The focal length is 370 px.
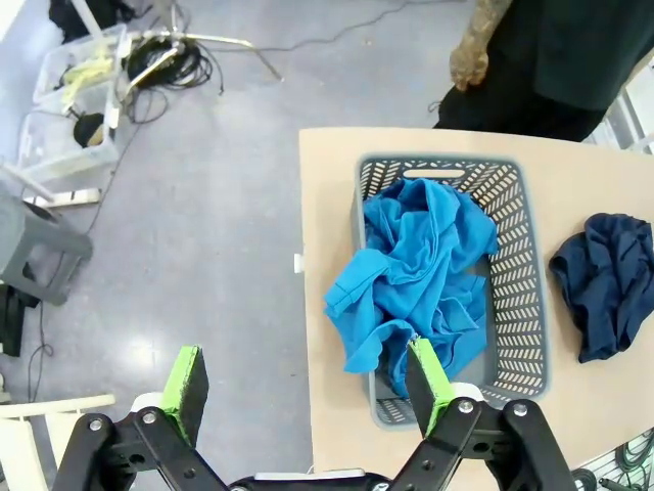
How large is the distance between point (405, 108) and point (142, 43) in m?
1.389

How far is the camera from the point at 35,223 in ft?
3.300

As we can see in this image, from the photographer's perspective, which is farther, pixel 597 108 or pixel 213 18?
pixel 213 18

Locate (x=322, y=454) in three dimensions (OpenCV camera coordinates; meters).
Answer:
(-0.006, 0.282, 0.447)

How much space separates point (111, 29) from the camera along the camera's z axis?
4.894ft

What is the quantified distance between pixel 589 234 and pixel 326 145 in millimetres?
449

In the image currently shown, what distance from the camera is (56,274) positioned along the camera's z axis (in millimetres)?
1244

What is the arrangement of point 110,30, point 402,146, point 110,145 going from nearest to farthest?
point 402,146, point 110,145, point 110,30

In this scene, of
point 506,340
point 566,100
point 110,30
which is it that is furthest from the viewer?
point 110,30

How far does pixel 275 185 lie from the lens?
1.438 metres

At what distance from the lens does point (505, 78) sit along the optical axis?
0.671 meters

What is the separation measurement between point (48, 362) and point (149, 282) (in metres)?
0.640

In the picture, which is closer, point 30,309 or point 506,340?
point 506,340

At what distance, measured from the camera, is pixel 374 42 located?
5.402 ft

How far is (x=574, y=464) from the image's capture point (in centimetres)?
45.3

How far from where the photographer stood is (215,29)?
5.387 feet

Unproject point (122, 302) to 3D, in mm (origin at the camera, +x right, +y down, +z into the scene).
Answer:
(-814, 223, 1306)

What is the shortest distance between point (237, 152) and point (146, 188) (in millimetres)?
419

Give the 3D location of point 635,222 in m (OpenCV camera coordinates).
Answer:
(0.589, -0.045, 0.528)

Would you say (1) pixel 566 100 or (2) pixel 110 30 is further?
(2) pixel 110 30

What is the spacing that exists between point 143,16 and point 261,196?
4.641 ft

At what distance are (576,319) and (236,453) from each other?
1.205 meters

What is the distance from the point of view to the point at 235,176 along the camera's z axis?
1442 millimetres
